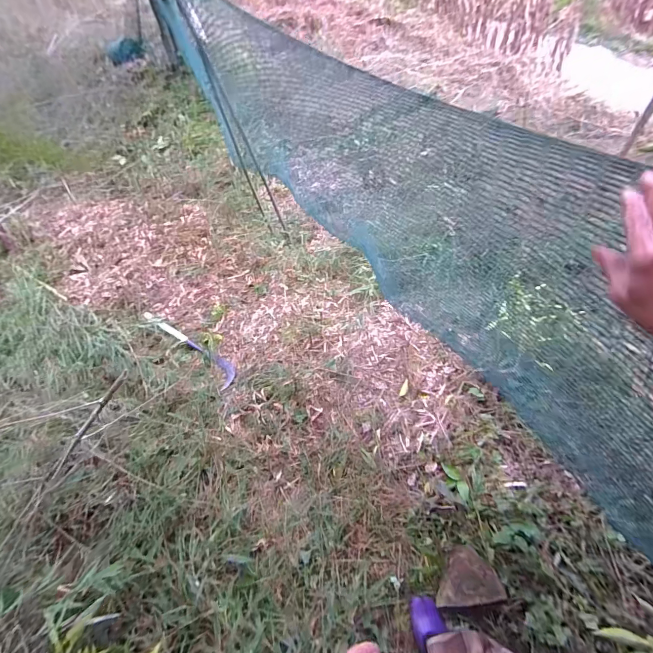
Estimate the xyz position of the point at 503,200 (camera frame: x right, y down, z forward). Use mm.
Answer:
(891, -634, 1795)

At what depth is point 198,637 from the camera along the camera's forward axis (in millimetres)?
1053

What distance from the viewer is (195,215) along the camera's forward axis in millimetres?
2551

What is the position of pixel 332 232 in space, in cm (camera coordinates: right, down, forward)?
(4.5, -69.0, 260.8)

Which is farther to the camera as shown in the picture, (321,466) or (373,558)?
(321,466)

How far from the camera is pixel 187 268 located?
211.5 centimetres

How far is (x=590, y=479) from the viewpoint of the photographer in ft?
4.090

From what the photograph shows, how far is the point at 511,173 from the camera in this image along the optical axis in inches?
70.46

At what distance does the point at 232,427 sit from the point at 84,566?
2.082ft

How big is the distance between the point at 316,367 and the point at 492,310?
2.857 feet

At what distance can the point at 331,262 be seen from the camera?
6.663 ft

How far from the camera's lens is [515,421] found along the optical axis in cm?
142.6

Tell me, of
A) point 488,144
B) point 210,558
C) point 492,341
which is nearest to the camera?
point 210,558

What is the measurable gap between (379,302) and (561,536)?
3.792 ft

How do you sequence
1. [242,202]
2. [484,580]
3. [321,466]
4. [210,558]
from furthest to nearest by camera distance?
[242,202] > [321,466] > [210,558] > [484,580]

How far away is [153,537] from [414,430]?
0.991 m

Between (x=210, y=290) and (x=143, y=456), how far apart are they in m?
0.939

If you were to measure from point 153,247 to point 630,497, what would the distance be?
2.557 m

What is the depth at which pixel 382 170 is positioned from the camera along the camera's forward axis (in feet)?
8.392

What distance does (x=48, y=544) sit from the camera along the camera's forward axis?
114.0cm

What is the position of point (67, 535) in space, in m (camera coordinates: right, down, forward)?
(-0.874, 0.706, 1.203)

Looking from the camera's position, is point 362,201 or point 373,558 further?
point 362,201

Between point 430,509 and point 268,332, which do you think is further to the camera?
point 268,332
